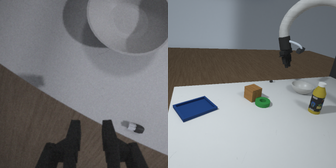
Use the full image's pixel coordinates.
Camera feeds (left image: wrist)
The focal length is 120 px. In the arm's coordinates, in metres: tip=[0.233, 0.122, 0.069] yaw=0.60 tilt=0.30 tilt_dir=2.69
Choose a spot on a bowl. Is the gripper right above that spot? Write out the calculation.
Bowl: at (130, 17)
Where the gripper would land: (100, 96)
Gap right in the picture ≈ 0.050 m
Gap up in the picture ≈ 0.140 m
Picture right, in the arm's axes = (cos(yaw), sin(yaw)) = (cos(0.60), sin(0.60)) = (0.825, 0.565)
Picture up, in the arm's axes = (-sin(yaw), cos(yaw)) = (-0.565, 0.825)
Move = gap right × picture right + gap up × picture up = 0.050 × (0.825, 0.565) + 0.140 × (-0.565, 0.825) = (-0.038, 0.144) m
Goal = tip + move = (0.233, 0.122) + (-0.038, 0.144) = (0.195, 0.266) m
Distance to move = √((-0.038)² + 0.144²) = 0.149 m
Lined up (within 0.02 m)? 0.149 ≥ 0.02, so no
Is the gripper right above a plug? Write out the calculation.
Plug: at (135, 128)
Where the gripper would land: (100, 96)
Gap right in the picture ≈ 0.067 m
Gap up in the picture ≈ -0.054 m
Picture right, in the arm's axes = (cos(yaw), sin(yaw)) = (cos(0.60), sin(0.60)) = (0.825, 0.565)
Picture up, in the arm's axes = (-sin(yaw), cos(yaw)) = (-0.565, 0.825)
Move = gap right × picture right + gap up × picture up = 0.067 × (0.825, 0.565) + (-0.054) × (-0.565, 0.825) = (0.086, -0.007) m
Goal = tip + move = (0.233, 0.122) + (0.086, -0.007) = (0.319, 0.115) m
Distance to move = √(0.086² + (-0.007)²) = 0.086 m
Lined up (within 0.02 m)? 0.086 ≥ 0.02, so no
